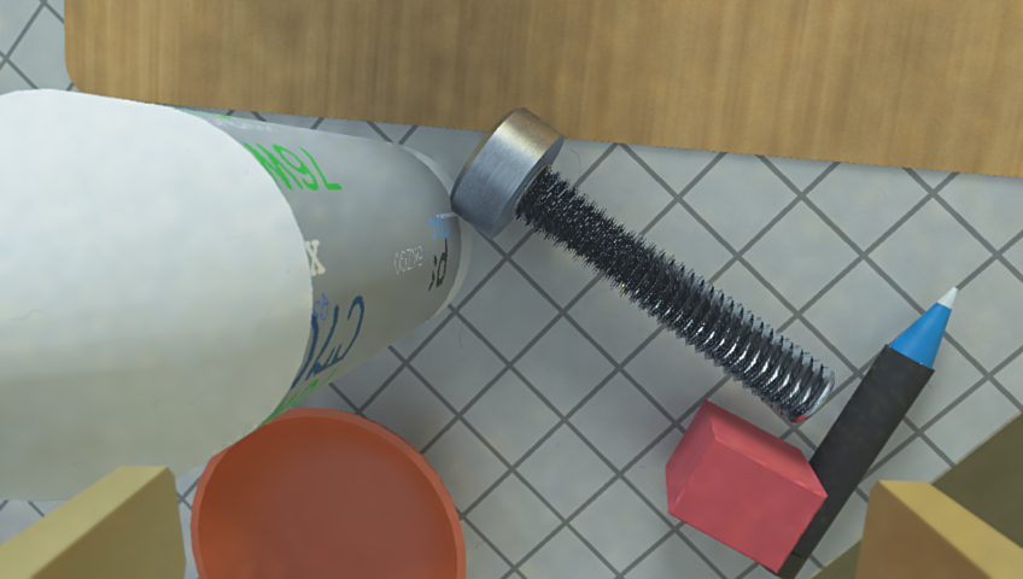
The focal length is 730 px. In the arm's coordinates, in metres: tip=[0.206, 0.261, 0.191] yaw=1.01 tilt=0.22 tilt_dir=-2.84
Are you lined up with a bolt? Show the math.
Bolt: at (652, 279)
Spot straight below the gripper: (599, 310)
Error right in the picture ≈ 0.017 m
Error up in the picture ≈ 0.015 m
Picture right, in the arm's axes = (cos(yaw), sin(yaw)) = (cos(1.01), sin(1.01)) = (0.532, 0.847)
Picture up, in the arm's axes = (-sin(yaw), cos(yaw)) = (-0.847, 0.532)
Move = error right × picture right + error up × picture up = 0.017 × (0.532, 0.847) + 0.015 × (-0.847, 0.532) = (-0.004, 0.022) m
Target = tip + move = (0.206, 0.261) + (-0.004, 0.022) = (0.202, 0.283) m
Length of the move = √((-0.004)² + 0.022²) = 0.022 m
Lined up (within 0.02 m)? 0.022 ≥ 0.02, so no
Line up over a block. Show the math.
Block: at (742, 486)
Spot straight below the gripper: (599, 310)
Error right in the picture ≈ 0.044 m
Error up in the picture ≈ -0.041 m
Picture right, in the arm's axes = (cos(yaw), sin(yaw)) = (cos(1.01), sin(1.01)) = (0.532, 0.847)
Picture up, in the arm's axes = (-sin(yaw), cos(yaw)) = (-0.847, 0.532)
Move = error right × picture right + error up × picture up = 0.044 × (0.532, 0.847) + (-0.041) × (-0.847, 0.532) = (0.058, 0.015) m
Target = tip + move = (0.206, 0.261) + (0.058, 0.015) = (0.264, 0.276) m
Length of the move = √(0.058² + 0.015²) = 0.060 m
Lined up before the move (within 0.02 m)? 0.060 ≥ 0.02, so no
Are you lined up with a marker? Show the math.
Marker: at (870, 421)
Spot straight below the gripper: (599, 310)
Error right in the picture ≈ 0.082 m
Error up in the picture ≈ -0.027 m
Picture right, in the arm's axes = (cos(yaw), sin(yaw)) = (cos(1.01), sin(1.01)) = (0.532, 0.847)
Picture up, in the arm's axes = (-sin(yaw), cos(yaw)) = (-0.847, 0.532)
Move = error right × picture right + error up × picture up = 0.082 × (0.532, 0.847) + (-0.027) × (-0.847, 0.532) = (0.066, 0.055) m
Target = tip + move = (0.206, 0.261) + (0.066, 0.055) = (0.272, 0.316) m
Length of the move = √(0.066² + 0.055²) = 0.086 m
Lined up (within 0.02 m)? 0.086 ≥ 0.02, so no
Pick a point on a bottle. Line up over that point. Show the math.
Bottle: at (194, 278)
Spot straight below the gripper: (599, 310)
Error right in the picture ≈ -0.047 m
Error up in the picture ≈ 0.028 m
Picture right, in the arm's axes = (cos(yaw), sin(yaw)) = (cos(1.01), sin(1.01)) = (0.532, 0.847)
Picture up, in the arm's axes = (-sin(yaw), cos(yaw)) = (-0.847, 0.532)
Move = error right × picture right + error up × picture up = -0.047 × (0.532, 0.847) + 0.028 × (-0.847, 0.532) = (-0.049, -0.025) m
Target = tip + move = (0.206, 0.261) + (-0.049, -0.025) = (0.157, 0.236) m
Length of the move = √((-0.049)² + (-0.025)²) = 0.055 m
Lined up before the move (within 0.02 m)? 0.055 ≥ 0.02, so no
